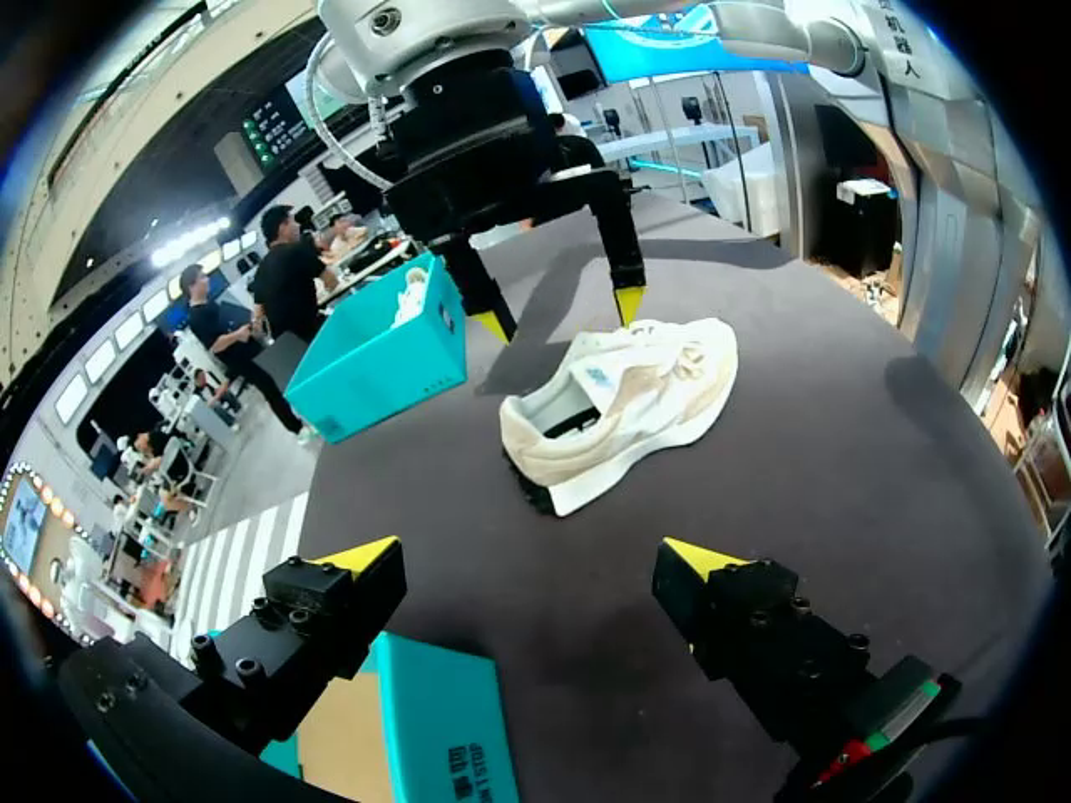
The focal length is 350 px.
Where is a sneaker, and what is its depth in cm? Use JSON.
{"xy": [628, 402], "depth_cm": 29.7}
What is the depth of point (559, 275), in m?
0.705
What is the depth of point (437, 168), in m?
0.109
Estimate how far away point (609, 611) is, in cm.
26.1
